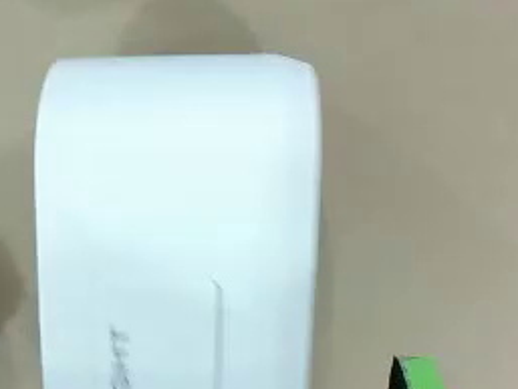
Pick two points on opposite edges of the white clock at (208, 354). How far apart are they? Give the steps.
Real size ≈ 4.7 cm
Edge pixels: (41, 354), (309, 354)
Size in pixels = 309 - 41 = 268 px
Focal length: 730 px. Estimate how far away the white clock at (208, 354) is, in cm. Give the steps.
Distance from the camera = focal length · real size / size in pixels = 730 · 4.7 / 268 = 12.8 cm
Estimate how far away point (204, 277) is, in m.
0.121
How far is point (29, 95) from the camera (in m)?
0.187
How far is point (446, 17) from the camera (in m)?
0.178
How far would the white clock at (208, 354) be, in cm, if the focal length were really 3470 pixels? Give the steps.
Distance from the camera = focal length · real size / size in pixels = 3470 · 4.7 / 268 = 60.9 cm
